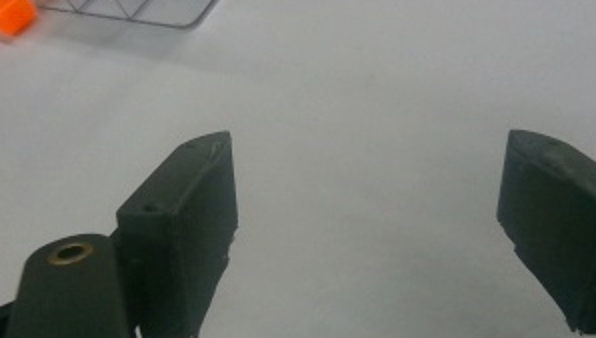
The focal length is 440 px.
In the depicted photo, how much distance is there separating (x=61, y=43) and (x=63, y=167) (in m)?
0.094

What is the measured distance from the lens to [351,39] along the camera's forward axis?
0.205m

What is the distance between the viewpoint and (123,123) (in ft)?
0.685

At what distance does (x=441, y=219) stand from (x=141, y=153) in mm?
129

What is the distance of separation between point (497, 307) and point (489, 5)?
0.465 feet

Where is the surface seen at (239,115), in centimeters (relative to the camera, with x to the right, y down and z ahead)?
(-2.5, -2.4, 19.4)

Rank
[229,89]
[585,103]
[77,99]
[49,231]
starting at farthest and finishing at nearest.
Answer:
[77,99], [229,89], [49,231], [585,103]

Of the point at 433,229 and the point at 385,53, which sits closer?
the point at 433,229

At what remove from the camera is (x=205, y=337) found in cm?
14.4

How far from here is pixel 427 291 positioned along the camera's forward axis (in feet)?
0.439

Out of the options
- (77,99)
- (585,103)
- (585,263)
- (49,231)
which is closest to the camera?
(585,263)

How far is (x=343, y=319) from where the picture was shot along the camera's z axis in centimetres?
13.6

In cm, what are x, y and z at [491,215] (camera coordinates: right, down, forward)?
(6.5, 1.6, 14.2)

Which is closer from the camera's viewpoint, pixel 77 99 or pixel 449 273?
pixel 449 273

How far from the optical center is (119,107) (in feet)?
0.709

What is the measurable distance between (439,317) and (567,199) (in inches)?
2.70

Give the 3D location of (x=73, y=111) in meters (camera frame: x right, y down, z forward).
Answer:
(-0.109, -0.028, 0.222)

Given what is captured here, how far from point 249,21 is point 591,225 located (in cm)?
19.8

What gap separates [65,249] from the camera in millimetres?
73

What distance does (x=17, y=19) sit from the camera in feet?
0.873

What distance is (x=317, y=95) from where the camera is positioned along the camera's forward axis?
0.625 ft

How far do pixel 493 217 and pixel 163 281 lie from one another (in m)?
0.110

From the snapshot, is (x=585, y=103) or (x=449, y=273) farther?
(x=585, y=103)
